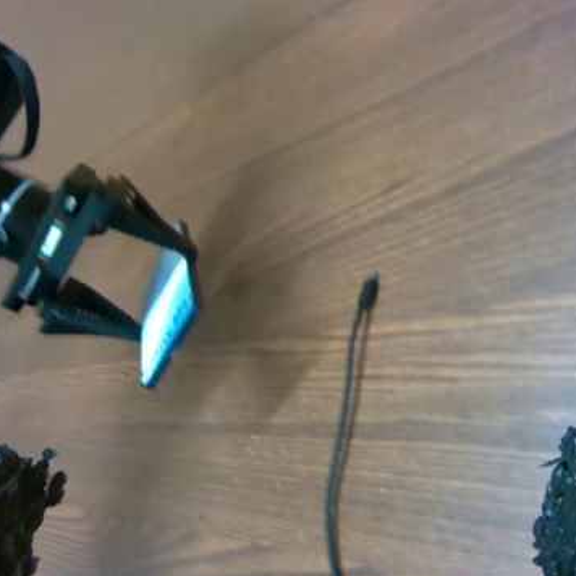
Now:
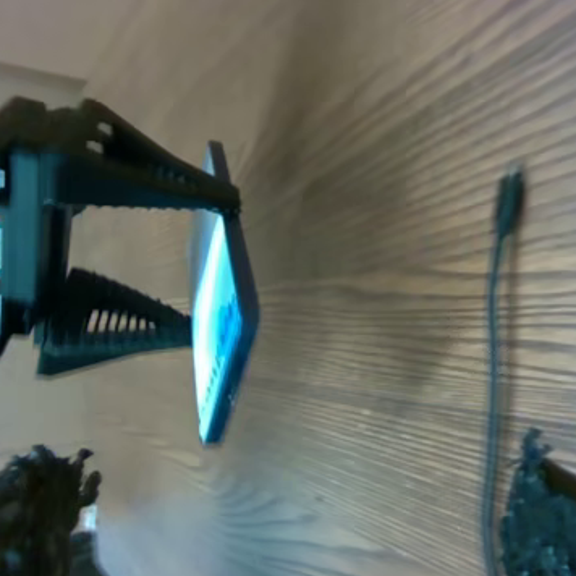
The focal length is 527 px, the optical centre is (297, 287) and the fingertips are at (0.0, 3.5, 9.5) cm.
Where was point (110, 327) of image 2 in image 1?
[90, 317]
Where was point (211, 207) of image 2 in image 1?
[180, 252]
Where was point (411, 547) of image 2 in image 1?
[272, 536]
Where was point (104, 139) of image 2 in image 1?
[132, 199]
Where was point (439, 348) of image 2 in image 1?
[312, 385]
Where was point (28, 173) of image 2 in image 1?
[93, 204]
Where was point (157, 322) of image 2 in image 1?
[120, 322]
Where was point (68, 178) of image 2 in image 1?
[114, 212]
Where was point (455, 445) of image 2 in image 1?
[316, 449]
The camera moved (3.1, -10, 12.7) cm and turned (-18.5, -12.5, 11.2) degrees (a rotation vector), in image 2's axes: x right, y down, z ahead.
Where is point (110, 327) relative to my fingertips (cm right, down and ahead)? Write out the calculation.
In image 1: (90, 317)
Lens distortion: small
Without the rotation = (90, 317) rotated by (18.5, 12.5, -11.2) degrees = (204, 175)
Parallax in y = 175 - 327 = -152 px
Pixels from centre = 175 - 287 = -112 px
Depth = (focal length * move down - pixels from centre * move ahead) / parallax = (527 * (-10) - (-112) * 12.7) / (-152) = (-5270 - (-1422.4)) / (-152) = -3847.6 / (-152) = 25.3 cm
Right of the camera = (x - centre x) * depth / focal length = (110 - 297) * 25.3 / 527 = -9.0 cm
Down from the camera = (y - centre y) * depth / focal length = (327 - 287) * 25.3 / 527 = 1.9 cm
From the fingertips = (right, down, depth) - fingertips = (-9.0, 1.9, 25.3) - (0.0, 3.5, 9.5) = (-9.0, -1.6, 15.8) cm
Between the fingers? no
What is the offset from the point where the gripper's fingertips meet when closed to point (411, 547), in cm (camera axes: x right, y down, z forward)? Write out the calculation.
In image 1: (272, 536)
Lens distortion: small
Without the rotation = (272, 536) rotated by (18.5, 12.5, -11.2) degrees = (415, 342)
Parallax in y = 342 - 547 = -205 px
Pixels from centre = 342 - 287 = 55 px
Depth = (focal length * move down - pixels from centre * move ahead) / parallax = (527 * (-10) - 55 * 12.7) / (-205) = (-5270 - 698.5) / (-205) = -5968.5 / (-205) = 29.1 cm
Right of the camera: about 6.4 cm
Down from the camera: about 14.5 cm
From the fingertips = (right, down, depth) - fingertips = (6.4, 14.5, 29.1) - (0.0, 3.5, 9.5) = (6.4, 11.0, 19.6) cm
Between the fingers? no
